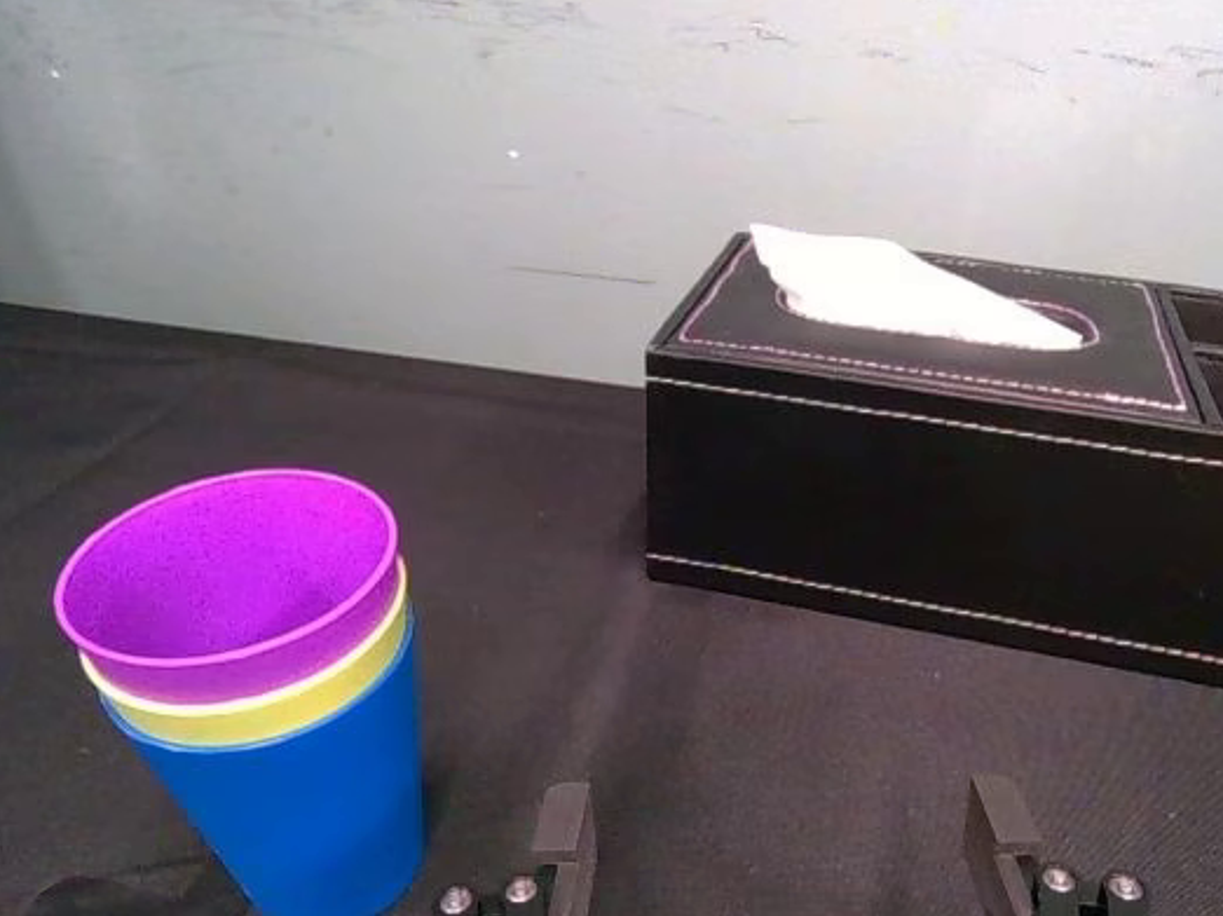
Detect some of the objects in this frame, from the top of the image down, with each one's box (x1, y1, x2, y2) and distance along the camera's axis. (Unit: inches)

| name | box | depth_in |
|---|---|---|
| white tissue | [752, 225, 1082, 351] | 12.7 |
| purple plastic cup | [54, 469, 398, 703] | 8.6 |
| yellow plastic cup | [80, 562, 408, 747] | 7.0 |

